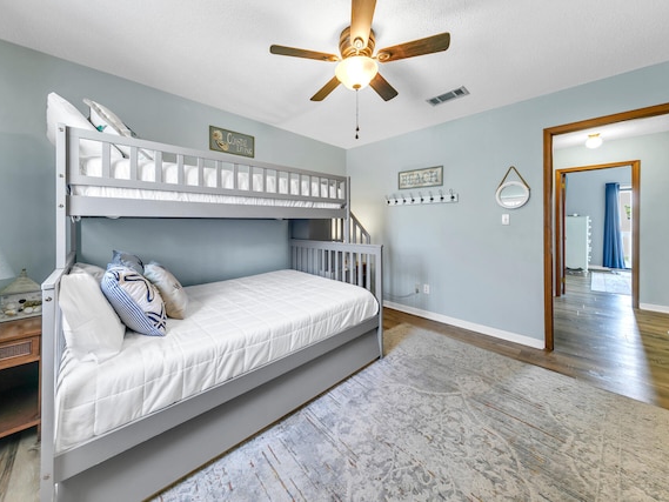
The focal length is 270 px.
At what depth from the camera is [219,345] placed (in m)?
1.33

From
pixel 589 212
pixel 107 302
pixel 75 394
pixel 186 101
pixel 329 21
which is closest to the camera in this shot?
pixel 75 394

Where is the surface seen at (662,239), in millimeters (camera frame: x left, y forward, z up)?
(-4359, 3606, 154)

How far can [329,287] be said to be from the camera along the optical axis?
235cm

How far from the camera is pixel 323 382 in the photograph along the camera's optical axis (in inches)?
75.1

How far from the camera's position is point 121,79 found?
2.29 m

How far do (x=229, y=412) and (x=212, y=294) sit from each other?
39.4 inches

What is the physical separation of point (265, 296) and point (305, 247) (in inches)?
47.4

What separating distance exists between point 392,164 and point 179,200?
2.90m

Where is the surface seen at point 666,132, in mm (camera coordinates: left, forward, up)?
(-4435, 3631, 1586)

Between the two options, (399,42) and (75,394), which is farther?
(399,42)

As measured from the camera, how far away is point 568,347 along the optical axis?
2627 millimetres

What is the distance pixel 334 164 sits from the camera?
422cm

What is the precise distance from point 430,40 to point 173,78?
2098 mm

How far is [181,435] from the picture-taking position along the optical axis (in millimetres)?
1261

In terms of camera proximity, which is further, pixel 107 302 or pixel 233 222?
pixel 233 222

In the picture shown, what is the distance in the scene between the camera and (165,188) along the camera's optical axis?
1.62 meters

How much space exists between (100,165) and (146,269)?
63cm

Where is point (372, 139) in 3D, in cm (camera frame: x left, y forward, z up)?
(-54, 386, 160)

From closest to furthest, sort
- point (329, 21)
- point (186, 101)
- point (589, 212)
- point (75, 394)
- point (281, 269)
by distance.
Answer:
point (75, 394) < point (329, 21) < point (186, 101) < point (281, 269) < point (589, 212)

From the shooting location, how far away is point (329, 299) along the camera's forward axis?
79.7 inches

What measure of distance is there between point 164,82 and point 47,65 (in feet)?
2.41

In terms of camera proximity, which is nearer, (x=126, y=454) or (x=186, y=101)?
(x=126, y=454)
